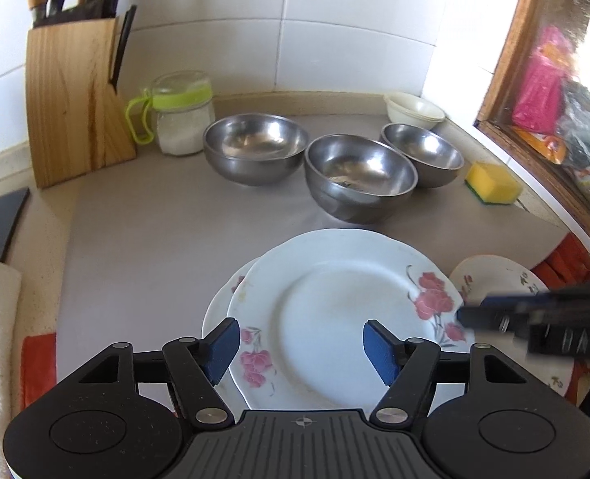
What's the range from the camera to the spot at pixel 428,237 (mm)? Answer: 309
The spot at pixel 476,148 — depth (mm)? Answer: 447
what depth is the spot at pixel 88,207 at
Answer in mm. Answer: 291
Depth to the spot at pixel 228,147, please. Answer in mm. Answer: 326
Report the point-to-point distance between the spot at pixel 476,148 and the spot at pixel 559,319. Answer in mm. Answer: 442
I want to know how far the spot at pixel 428,237 is from the spot at pixel 228,147. Answer in mm. Answer: 242
